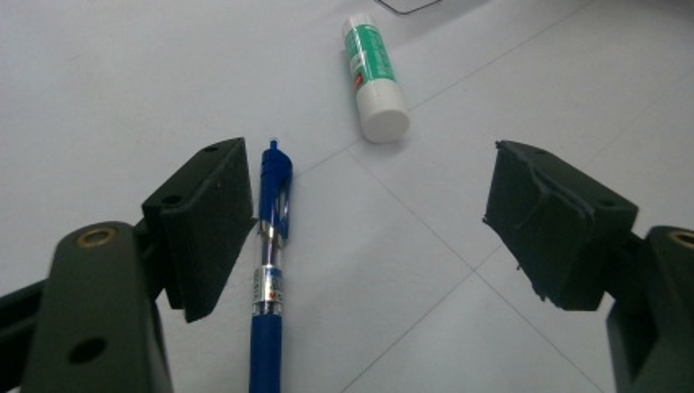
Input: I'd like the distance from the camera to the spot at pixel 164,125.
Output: From where the picture was taken, the spot at pixel 164,125 is about 205 mm away.
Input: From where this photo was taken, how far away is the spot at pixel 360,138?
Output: The scene depth at the spot at pixel 360,138 is 203 mm.
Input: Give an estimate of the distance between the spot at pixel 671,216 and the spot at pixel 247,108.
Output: The spot at pixel 671,216 and the spot at pixel 247,108 sit about 235 mm from each other.
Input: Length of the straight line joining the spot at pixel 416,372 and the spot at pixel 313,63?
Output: The distance separating the spot at pixel 416,372 and the spot at pixel 313,63 is roughly 198 mm.
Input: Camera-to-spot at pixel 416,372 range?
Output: From where the picture was taken, the spot at pixel 416,372 is about 134 mm away.
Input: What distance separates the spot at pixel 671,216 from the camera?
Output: In this image, the depth of the spot at pixel 671,216 is roughly 177 mm.
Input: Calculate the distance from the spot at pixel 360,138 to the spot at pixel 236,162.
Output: The spot at pixel 360,138 and the spot at pixel 236,162 sit about 114 mm from each other.
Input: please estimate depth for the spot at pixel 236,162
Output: Relative to the camera, the spot at pixel 236,162 sits at a depth of 99 mm.
